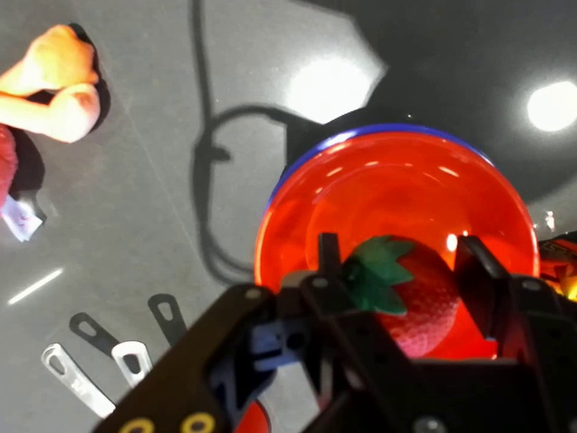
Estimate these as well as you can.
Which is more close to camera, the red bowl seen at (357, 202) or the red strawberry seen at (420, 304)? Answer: red strawberry
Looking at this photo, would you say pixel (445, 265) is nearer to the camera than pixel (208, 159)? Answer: yes
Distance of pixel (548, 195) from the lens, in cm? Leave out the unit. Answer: 24.8
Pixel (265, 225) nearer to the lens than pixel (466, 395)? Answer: no
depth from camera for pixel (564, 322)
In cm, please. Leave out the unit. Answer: 9.6
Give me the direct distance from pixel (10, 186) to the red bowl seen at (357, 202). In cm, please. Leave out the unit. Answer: 22.3
